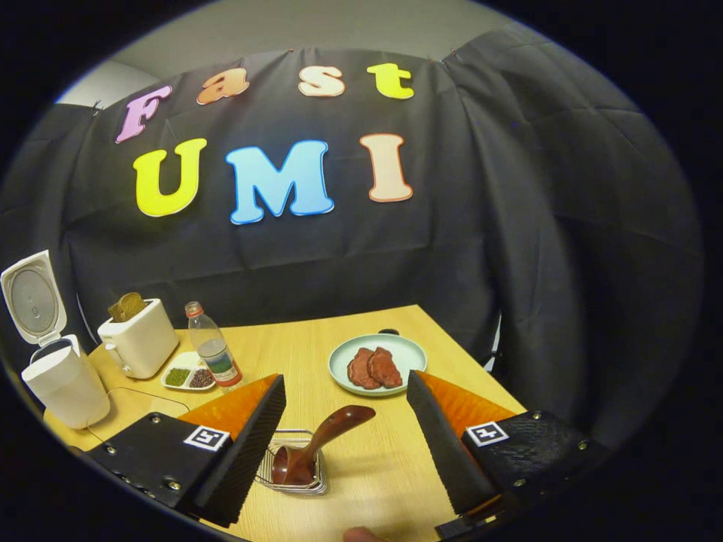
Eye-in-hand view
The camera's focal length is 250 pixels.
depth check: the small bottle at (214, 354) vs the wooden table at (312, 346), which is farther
wooden table
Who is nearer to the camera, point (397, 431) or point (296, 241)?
point (397, 431)
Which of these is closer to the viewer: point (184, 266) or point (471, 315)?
point (184, 266)
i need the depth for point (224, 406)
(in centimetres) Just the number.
8.5
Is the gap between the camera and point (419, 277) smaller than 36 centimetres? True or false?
False
